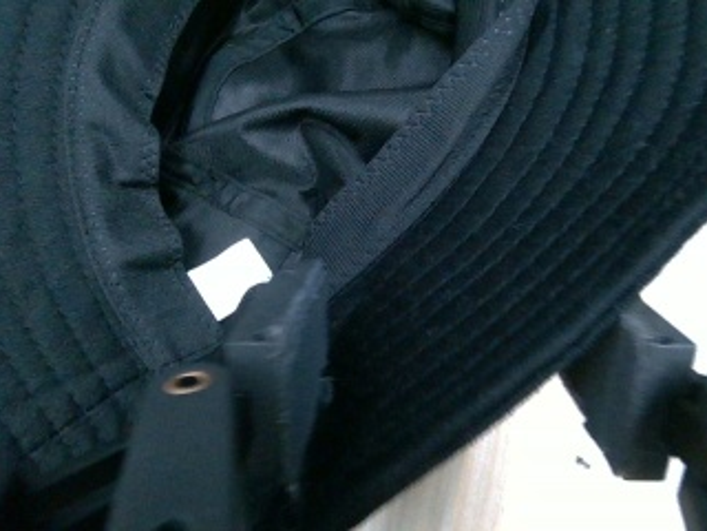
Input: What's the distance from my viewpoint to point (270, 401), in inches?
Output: about 2.7 inches
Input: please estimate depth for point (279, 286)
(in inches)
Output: about 3.4 inches
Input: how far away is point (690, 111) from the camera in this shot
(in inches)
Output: about 3.3 inches
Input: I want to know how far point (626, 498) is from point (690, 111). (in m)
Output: about 0.113 meters
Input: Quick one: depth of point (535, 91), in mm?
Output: about 112 millimeters
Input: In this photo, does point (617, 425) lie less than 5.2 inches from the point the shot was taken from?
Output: yes
